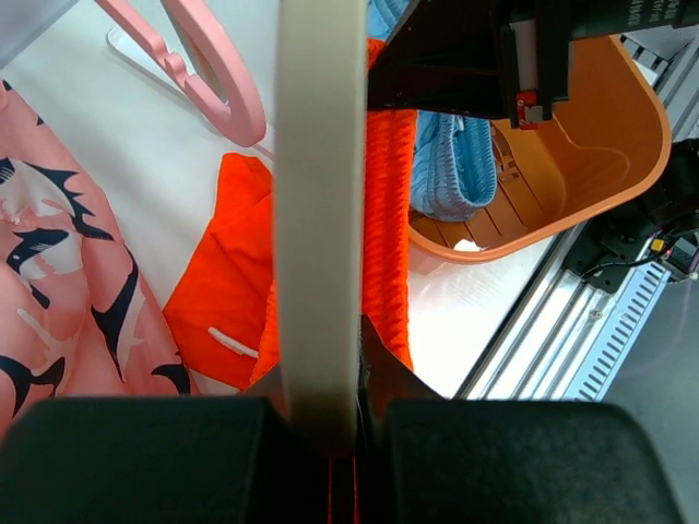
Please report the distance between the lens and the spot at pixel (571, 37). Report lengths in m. 0.151 meters
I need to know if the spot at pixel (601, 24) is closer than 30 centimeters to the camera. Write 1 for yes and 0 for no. 1
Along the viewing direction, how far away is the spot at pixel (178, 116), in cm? 54.5 centimeters
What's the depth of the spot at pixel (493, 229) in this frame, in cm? 50.7 centimeters
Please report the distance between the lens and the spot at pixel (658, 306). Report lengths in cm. 51.5 centimeters
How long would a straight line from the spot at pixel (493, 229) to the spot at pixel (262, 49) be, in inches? 15.2 inches
